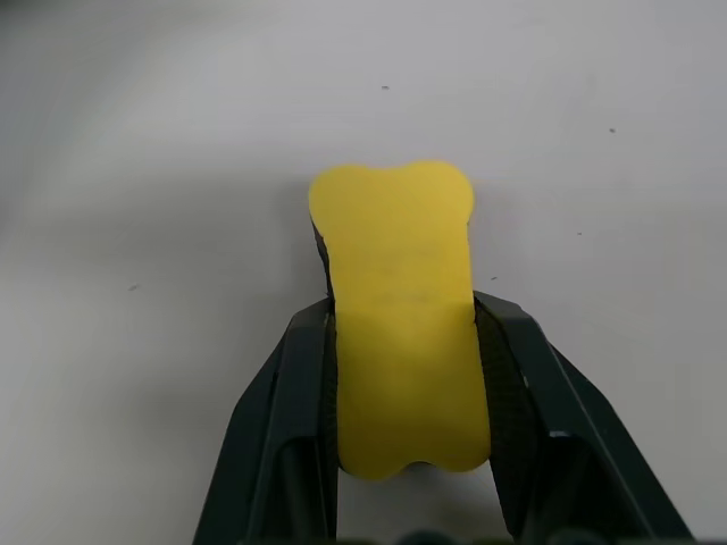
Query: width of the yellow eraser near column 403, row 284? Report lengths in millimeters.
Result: 27
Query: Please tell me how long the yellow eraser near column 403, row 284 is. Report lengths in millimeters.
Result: 61
